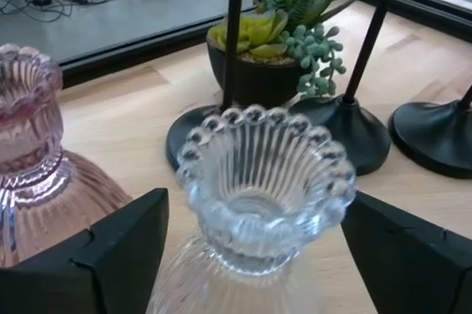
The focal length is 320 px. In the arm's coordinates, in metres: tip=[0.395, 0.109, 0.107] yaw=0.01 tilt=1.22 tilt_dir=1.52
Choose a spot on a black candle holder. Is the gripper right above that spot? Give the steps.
Black candle holder: pixel (441, 138)
Going straight down, the gripper lands at: (256, 201)
Offset right in the image ≈ 0.132 m
Offset up in the image ≈ 0.088 m
Image right, in the arm's axes = (cos(yaw), sin(yaw)) = (cos(0.01), sin(0.01)) = (1.000, 0.010)
Image up, in the arm's axes = (-sin(yaw), cos(yaw)) = (-0.010, 1.000)
Move = offset right * image right + offset up * image up = 0.132 * (1.000, 0.010) + 0.088 * (-0.010, 1.000) = (0.131, 0.089) m
New position = tip + move = (0.395, 0.109) + (0.131, 0.089) = (0.526, 0.198) m
Distance to move = sqrt(0.131^2 + 0.089^2) = 0.158 m
Lined up (within 0.02 m)? 0.158 >= 0.02, so no
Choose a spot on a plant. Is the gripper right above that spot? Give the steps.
Plant: pixel (261, 26)
Going straight down, the gripper lands at: (256, 201)
Offset right in the image ≈ 0.020 m
Offset up in the image ≈ 0.188 m
Image right, in the arm's axes = (cos(yaw), sin(yaw)) = (cos(0.01), sin(0.01)) = (1.000, 0.010)
Image up, in the arm's axes = (-sin(yaw), cos(yaw)) = (-0.010, 1.000)
Move = offset right * image right + offset up * image up = 0.020 * (1.000, 0.010) + 0.188 * (-0.010, 1.000) = (0.018, 0.188) m
New position = tip + move = (0.395, 0.109) + (0.018, 0.188) = (0.413, 0.297) m
Distance to move = sqrt(0.018^2 + 0.188^2) = 0.189 m
Lined up (within 0.02 m)? 0.189 >= 0.02, so no
